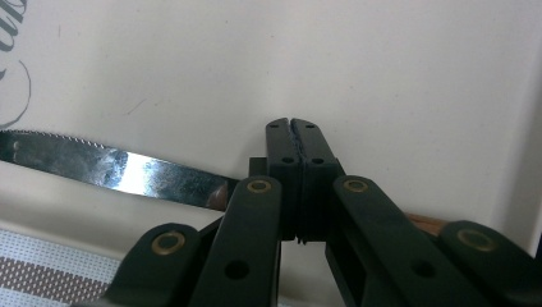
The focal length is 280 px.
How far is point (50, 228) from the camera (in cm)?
10.7
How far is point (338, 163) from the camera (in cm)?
8.0
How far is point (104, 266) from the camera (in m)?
0.109
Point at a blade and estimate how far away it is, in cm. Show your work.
Pixel: (96, 164)
Endpoints: (110, 188), (120, 149)
Size in the image = sqrt((120 - 110)^2 + (188 - 149)^2) = 40 px
Physical size: about 1.5 cm
Depth = focal length * physical size / size in the image = 280 * 1.5 / 40 = 10.5 cm
